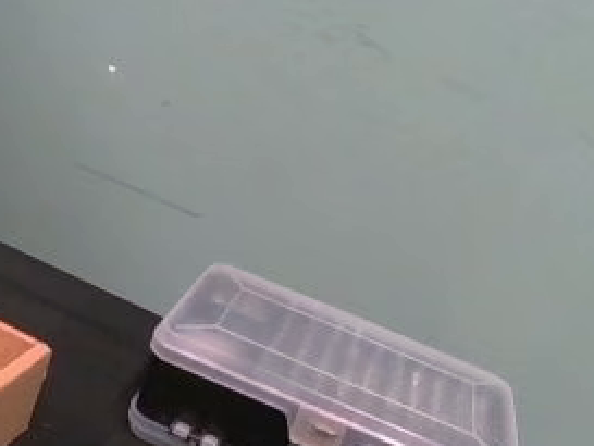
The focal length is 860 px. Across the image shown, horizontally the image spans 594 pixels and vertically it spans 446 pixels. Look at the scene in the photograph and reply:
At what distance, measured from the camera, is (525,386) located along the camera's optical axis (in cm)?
69.3

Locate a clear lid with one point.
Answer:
(333, 431)

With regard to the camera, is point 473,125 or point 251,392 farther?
point 473,125

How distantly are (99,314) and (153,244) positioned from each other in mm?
316

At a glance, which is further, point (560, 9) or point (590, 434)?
point (590, 434)

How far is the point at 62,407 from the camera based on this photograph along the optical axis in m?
0.347

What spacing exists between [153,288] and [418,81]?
287 millimetres

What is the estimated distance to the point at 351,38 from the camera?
0.655m

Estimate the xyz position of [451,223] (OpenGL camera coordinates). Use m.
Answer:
(0.116, -0.001, -0.672)

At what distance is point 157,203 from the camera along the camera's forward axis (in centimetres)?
72.9

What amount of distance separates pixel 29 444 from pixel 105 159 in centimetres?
43.9

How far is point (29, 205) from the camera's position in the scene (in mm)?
761

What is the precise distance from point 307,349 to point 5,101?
0.479 m

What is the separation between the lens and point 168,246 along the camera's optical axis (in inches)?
29.04

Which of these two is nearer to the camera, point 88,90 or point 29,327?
point 29,327

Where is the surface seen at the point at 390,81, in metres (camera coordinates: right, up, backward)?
(0.067, 0.103, -0.656)

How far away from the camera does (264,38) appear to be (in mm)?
671

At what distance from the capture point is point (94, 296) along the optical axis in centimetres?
44.0
